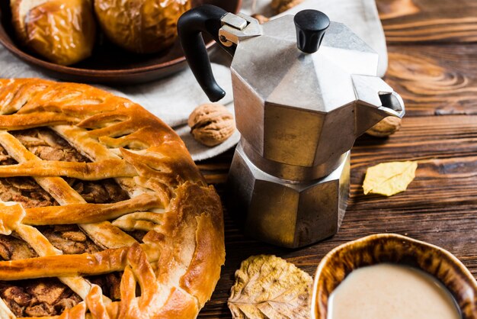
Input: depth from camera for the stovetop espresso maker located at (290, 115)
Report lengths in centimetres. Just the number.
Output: 54.9
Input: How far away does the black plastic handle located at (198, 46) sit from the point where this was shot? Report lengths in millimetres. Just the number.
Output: 610
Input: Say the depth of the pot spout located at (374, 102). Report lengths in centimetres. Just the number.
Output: 54.8
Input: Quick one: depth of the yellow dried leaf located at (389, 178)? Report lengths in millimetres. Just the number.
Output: 699
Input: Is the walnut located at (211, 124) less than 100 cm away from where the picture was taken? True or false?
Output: True
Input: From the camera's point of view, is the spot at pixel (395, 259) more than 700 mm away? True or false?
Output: False
